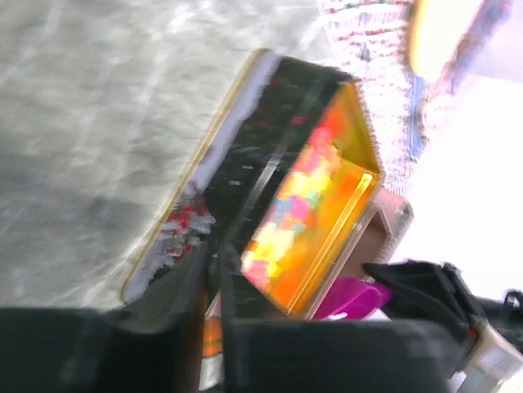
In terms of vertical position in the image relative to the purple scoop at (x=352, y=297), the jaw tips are further up.
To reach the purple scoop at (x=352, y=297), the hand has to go right.
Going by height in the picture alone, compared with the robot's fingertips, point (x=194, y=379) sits lower.
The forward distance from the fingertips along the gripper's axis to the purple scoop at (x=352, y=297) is 0.085 m.
